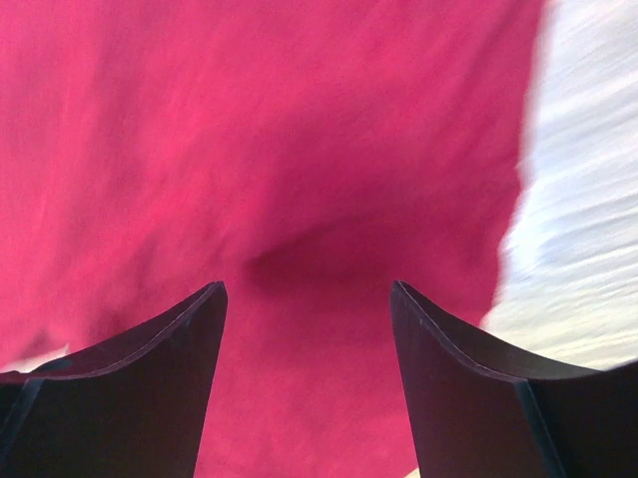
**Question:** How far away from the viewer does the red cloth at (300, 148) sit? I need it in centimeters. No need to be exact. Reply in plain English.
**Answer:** 15 centimetres from the camera.

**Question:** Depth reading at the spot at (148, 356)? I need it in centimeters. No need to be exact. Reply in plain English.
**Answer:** That's 8 centimetres.

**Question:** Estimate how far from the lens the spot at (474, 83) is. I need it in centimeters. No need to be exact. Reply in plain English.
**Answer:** 14 centimetres from the camera.

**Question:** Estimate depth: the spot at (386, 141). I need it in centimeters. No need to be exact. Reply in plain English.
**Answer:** About 15 centimetres.

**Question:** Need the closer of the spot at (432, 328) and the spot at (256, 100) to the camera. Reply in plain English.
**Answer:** It's the spot at (432, 328).

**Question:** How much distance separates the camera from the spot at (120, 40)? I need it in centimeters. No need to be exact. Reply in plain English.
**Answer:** Close to 14 centimetres.

